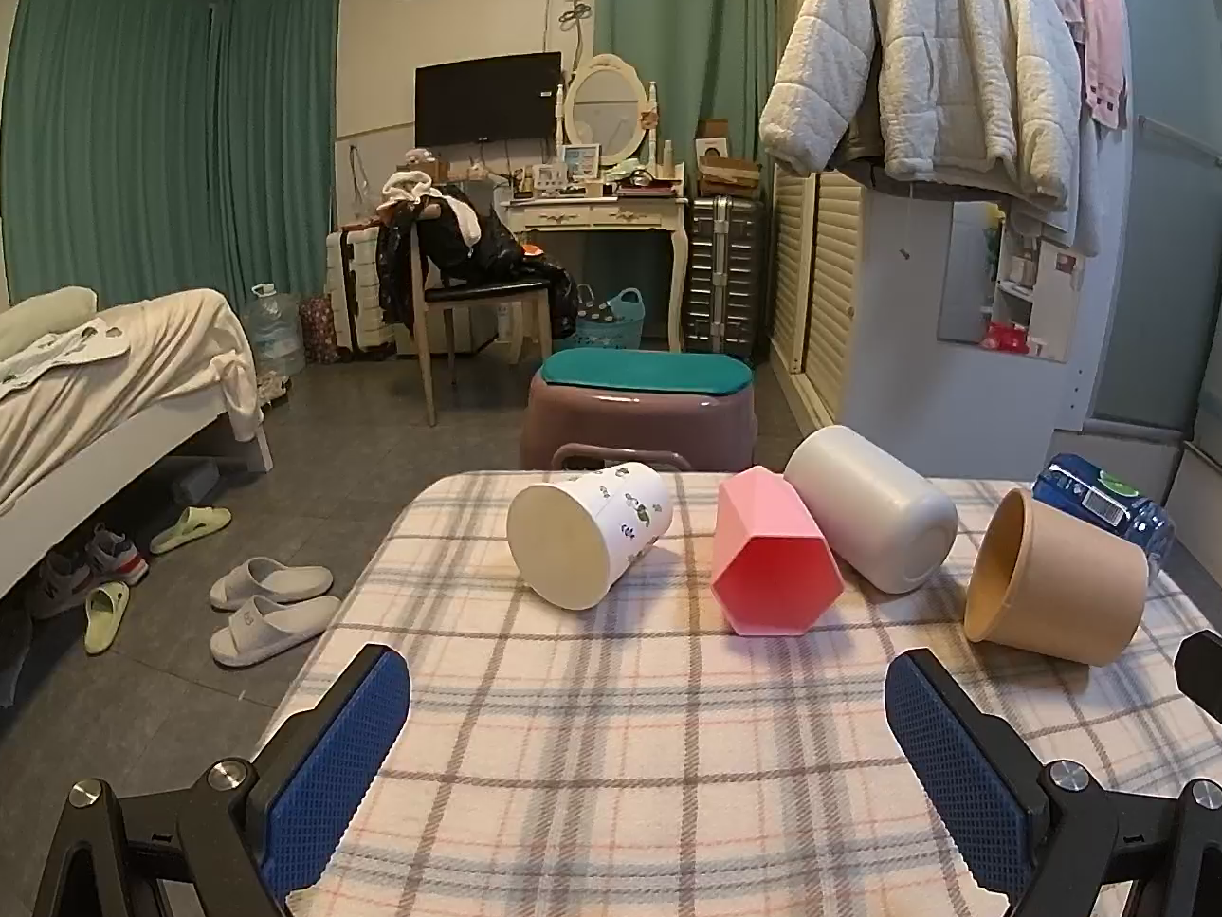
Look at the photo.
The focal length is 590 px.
Taking depth into account, what's the distance between the tan paper cup at [1059, 588] and the pink hexagonal cup at [775, 579] in inches? Number only. -> 5.9
I'd like the real length of the plain white cup at [574, 532], please. Use inches. Number only. -> 3.7
For my lab report, what is the width of the plain white cup at [574, 532] in inches? Number only. -> 2.5
